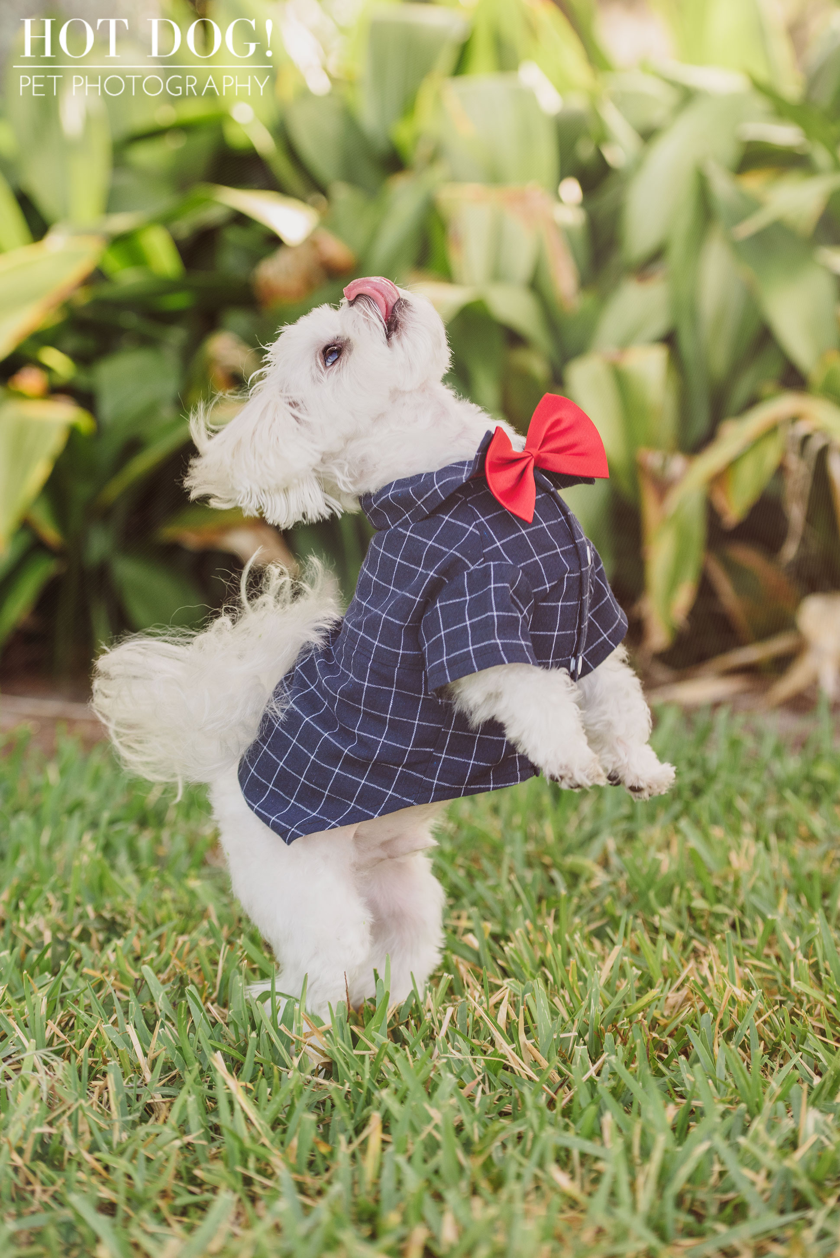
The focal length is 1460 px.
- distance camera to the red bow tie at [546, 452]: 86 cm.
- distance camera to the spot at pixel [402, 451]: 84 cm.
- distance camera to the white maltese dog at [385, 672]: 84 cm.
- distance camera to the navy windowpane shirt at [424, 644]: 82 cm.
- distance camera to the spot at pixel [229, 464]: 83 cm.
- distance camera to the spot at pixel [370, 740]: 86 cm.
